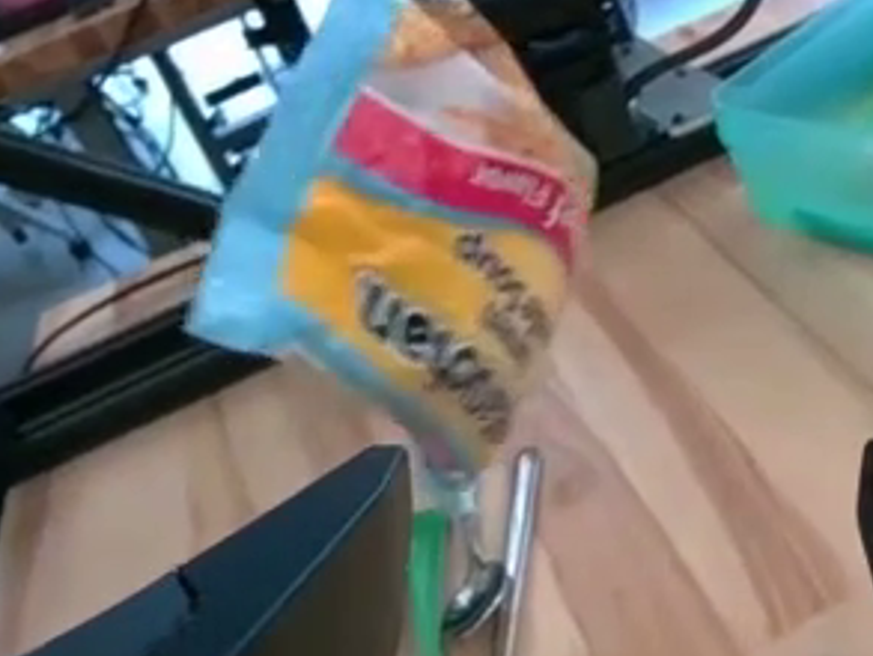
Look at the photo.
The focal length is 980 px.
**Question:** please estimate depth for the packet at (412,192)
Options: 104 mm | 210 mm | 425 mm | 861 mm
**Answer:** 210 mm

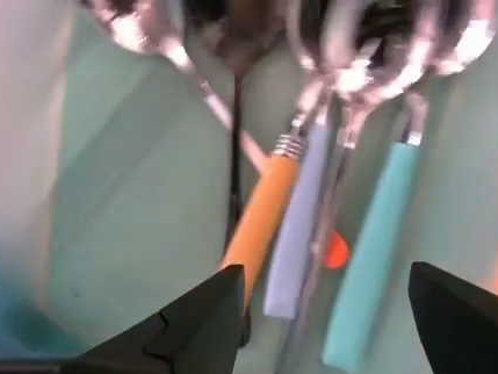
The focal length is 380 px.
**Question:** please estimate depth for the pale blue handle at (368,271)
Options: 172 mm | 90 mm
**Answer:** 172 mm

